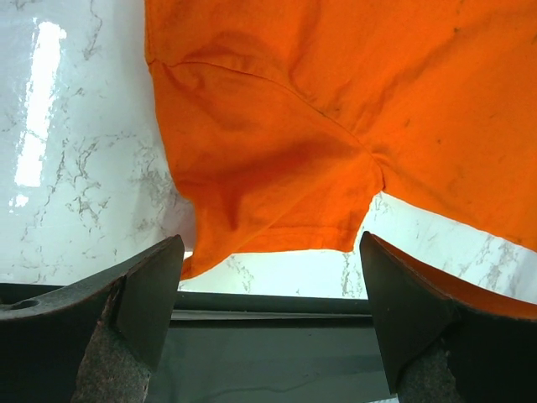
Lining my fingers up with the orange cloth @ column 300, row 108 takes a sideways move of 2 cm to the right.
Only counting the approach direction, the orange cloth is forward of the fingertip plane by 11 cm.
